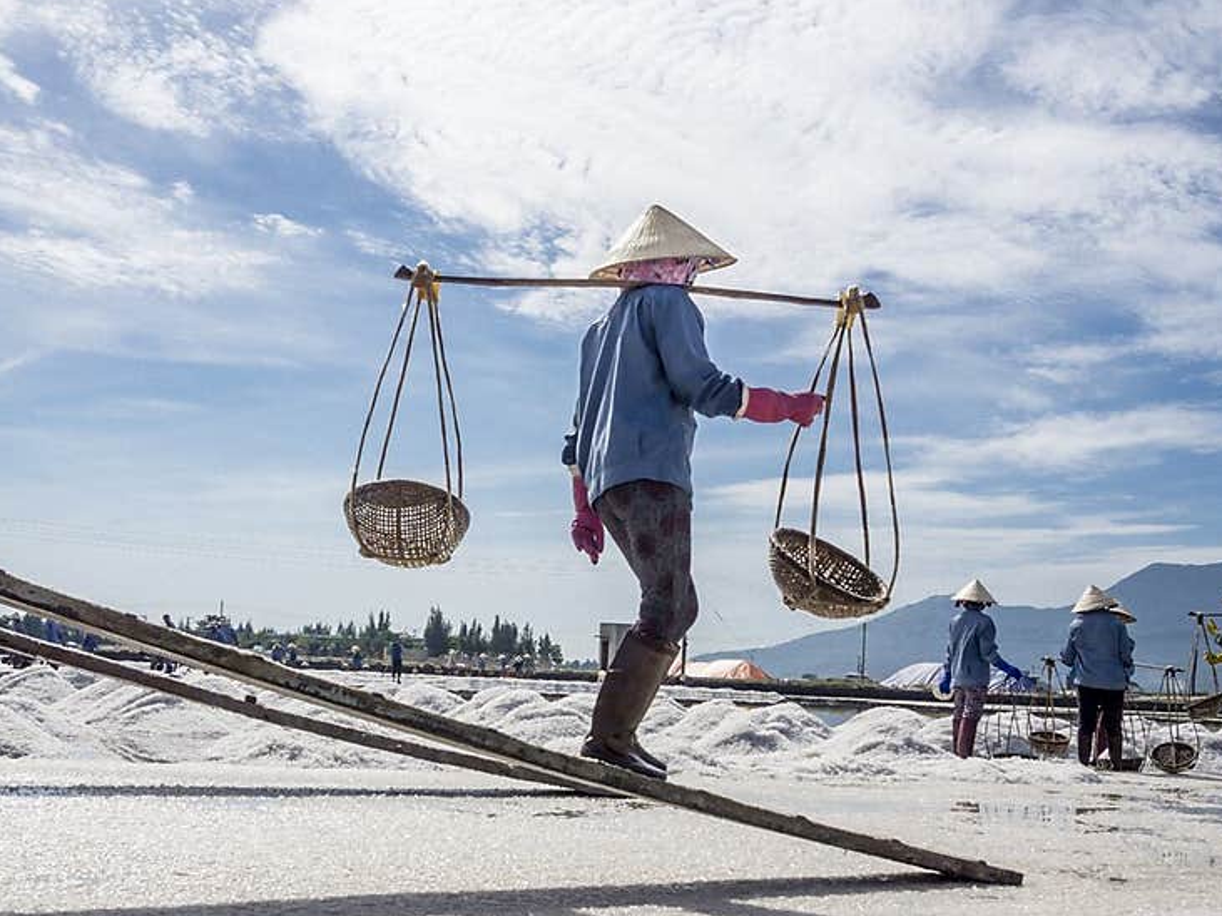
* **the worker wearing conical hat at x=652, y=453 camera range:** 4.53 m
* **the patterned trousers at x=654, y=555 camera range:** 4.50 m
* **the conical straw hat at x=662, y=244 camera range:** 4.79 m
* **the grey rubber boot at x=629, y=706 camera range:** 4.43 m
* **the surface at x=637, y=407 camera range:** 4.56 m
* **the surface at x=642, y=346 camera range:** 4.60 m
